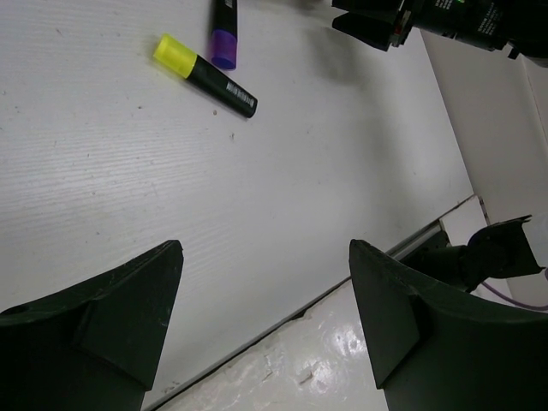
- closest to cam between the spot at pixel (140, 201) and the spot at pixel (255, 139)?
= spot at pixel (140, 201)
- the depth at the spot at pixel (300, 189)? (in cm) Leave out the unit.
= 36.8
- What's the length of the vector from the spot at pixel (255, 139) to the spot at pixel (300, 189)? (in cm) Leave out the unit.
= 7.3
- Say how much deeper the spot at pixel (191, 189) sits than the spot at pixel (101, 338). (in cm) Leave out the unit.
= 20.3
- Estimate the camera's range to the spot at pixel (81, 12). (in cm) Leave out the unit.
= 25.5
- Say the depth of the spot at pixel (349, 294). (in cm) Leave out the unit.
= 38.3
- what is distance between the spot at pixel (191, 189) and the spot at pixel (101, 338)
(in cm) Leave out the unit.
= 21.1
